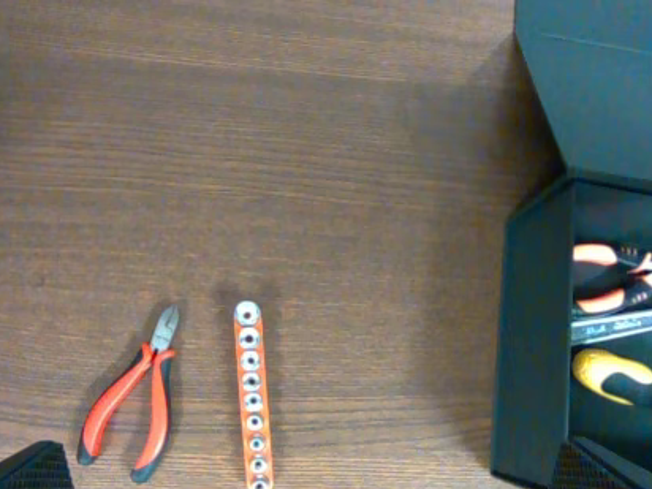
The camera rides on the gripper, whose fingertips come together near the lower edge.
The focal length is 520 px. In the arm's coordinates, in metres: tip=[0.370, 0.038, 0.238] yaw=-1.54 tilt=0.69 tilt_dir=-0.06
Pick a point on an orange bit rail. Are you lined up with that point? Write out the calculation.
Orange bit rail: pixel (253, 401)
Spot straight below the gripper: (286, 425)
Error right in the image ≈ -0.021 m
Error up in the image ≈ 0.016 m
Image right, in the arm's axes = (cos(yaw), sin(yaw)) = (cos(-1.54), sin(-1.54)) = (0.031, -1.000)
Image up, in the arm's axes = (-sin(yaw), cos(yaw)) = (1.000, 0.031)
Move = error right × image right + error up × image up = -0.021 × (0.031, -1.000) + 0.016 × (1.000, 0.031) = (0.015, 0.021) m
Goal = tip + move = (0.370, 0.038) + (0.015, 0.021) = (0.385, 0.059) m
Length of the move = √(0.015² + 0.021²) = 0.026 m
Lined up (within 0.02 m)? 0.026 ≥ 0.02, so no
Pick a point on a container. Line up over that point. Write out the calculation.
Container: pixel (527, 348)
Spot straight below the gripper: (286, 425)
Error right in the image ≈ 0.151 m
Error up in the image ≈ 0.048 m
Image right, in the arm's axes = (cos(yaw), sin(yaw)) = (cos(-1.54), sin(-1.54)) = (0.031, -1.000)
Image up, in the arm's axes = (-sin(yaw), cos(yaw)) = (1.000, 0.031)
Move = error right × image right + error up × image up = 0.151 × (0.031, -1.000) + 0.048 × (1.000, 0.031) = (0.053, -0.150) m
Goal = tip + move = (0.370, 0.038) + (0.053, -0.150) = (0.423, -0.112) m
Length of the move = √(0.053² + (-0.150)²) = 0.159 m
Lined up before moving (within 0.02 m)? 0.159 ≥ 0.02, so no
